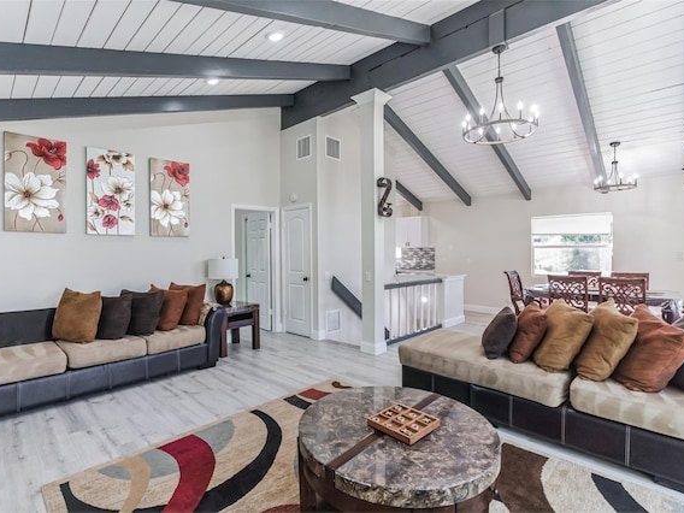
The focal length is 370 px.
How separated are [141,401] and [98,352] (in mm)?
643

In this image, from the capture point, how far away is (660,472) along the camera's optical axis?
2.19 metres

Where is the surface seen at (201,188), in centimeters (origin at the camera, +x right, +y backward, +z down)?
(-205, -538, -99)

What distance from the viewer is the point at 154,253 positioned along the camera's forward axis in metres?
4.91

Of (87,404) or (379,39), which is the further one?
(379,39)

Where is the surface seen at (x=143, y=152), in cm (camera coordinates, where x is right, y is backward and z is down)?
(-259, -480, -136)

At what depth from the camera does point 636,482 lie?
87.5 inches

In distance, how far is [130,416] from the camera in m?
3.07

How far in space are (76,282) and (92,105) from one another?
2028 mm

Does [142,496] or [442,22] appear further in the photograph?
[442,22]

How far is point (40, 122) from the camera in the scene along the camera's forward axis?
4013 millimetres

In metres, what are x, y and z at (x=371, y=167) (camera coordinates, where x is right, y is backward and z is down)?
(0.39, -4.99, -1.19)

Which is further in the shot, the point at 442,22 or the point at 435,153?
the point at 435,153

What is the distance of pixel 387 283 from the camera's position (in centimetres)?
538

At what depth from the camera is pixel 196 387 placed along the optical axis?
12.2ft

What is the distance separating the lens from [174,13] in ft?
9.37

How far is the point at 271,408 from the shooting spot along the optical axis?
10.4 feet

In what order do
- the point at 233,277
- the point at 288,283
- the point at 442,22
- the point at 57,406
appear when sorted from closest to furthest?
the point at 57,406
the point at 442,22
the point at 233,277
the point at 288,283

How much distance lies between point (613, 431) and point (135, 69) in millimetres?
4583

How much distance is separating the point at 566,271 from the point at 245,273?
632cm

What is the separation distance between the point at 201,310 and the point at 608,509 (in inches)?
161

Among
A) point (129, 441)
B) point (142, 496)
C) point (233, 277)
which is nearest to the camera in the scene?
point (142, 496)

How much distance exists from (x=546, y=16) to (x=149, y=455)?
491 cm
